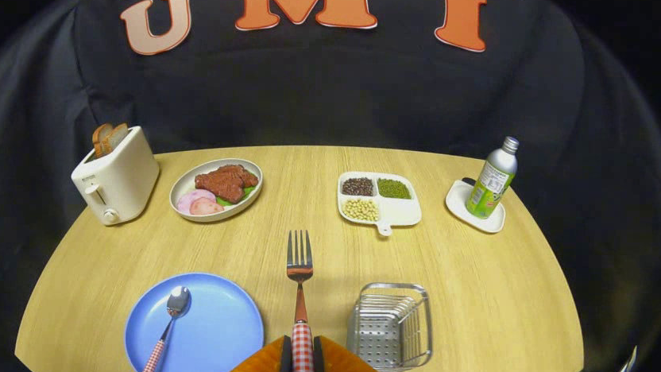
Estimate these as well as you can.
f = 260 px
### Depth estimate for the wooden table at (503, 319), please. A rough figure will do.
27 cm, roughly.

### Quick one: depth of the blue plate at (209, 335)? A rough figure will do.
25 cm, roughly.

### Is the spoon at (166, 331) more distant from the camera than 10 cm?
Yes.

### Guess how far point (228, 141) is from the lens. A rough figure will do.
78 cm, roughly.

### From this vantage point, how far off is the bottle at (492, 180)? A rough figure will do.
It's 40 cm away.

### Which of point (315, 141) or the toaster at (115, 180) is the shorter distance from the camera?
The toaster at (115, 180) is nearer the lens.

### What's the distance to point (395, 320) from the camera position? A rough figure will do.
Depth: 28 cm.

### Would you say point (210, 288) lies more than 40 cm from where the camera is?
No.

